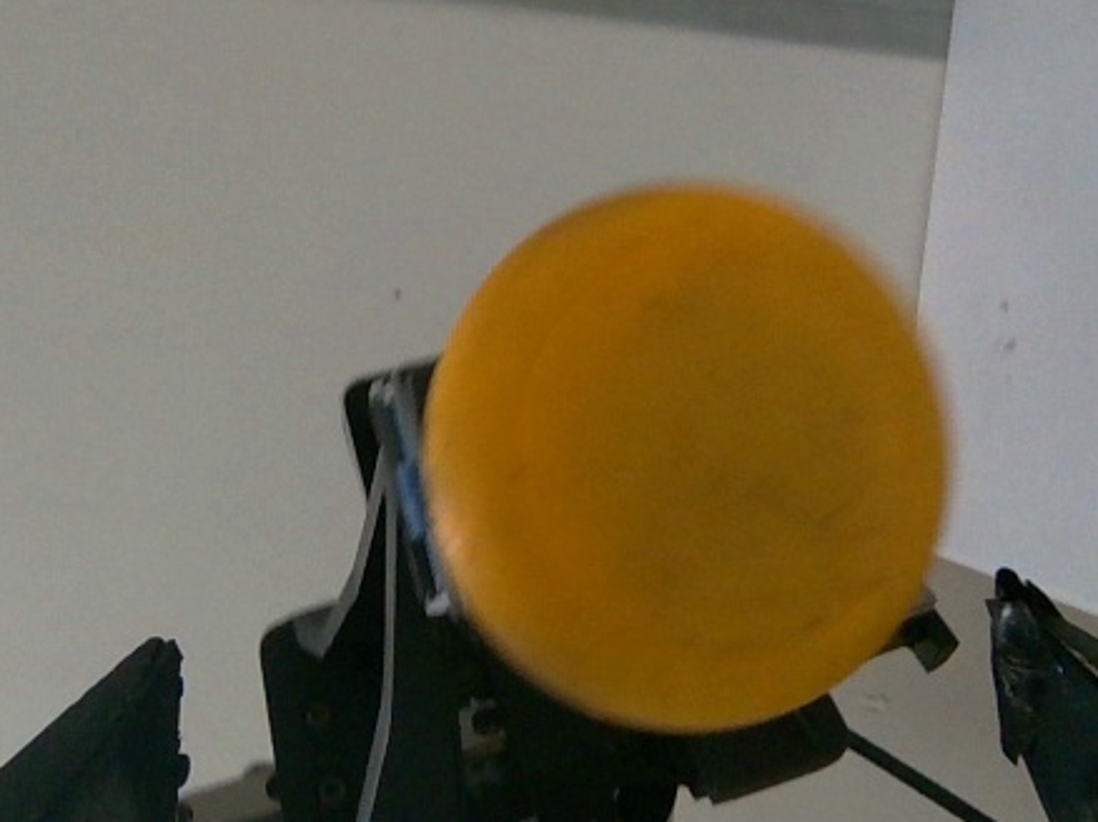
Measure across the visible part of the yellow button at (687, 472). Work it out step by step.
Physical span ≈ 4.4 cm
Edge pixels: (618, 195), (750, 723)
Span in the image = √((750 - 618)² + (723 - 195)²) = 544 px
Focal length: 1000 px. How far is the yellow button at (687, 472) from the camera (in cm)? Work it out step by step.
Distance = focal length × physical span / span in the image = 1000 × 4.4 / 544 = 8.1 cm
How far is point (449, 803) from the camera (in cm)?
15.9
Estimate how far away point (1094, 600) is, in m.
0.511
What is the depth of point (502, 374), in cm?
7.5
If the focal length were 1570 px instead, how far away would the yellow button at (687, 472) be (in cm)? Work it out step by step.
Distance = focal length × physical span / span in the image = 1570 × 4.4 / 544 = 12.7 cm
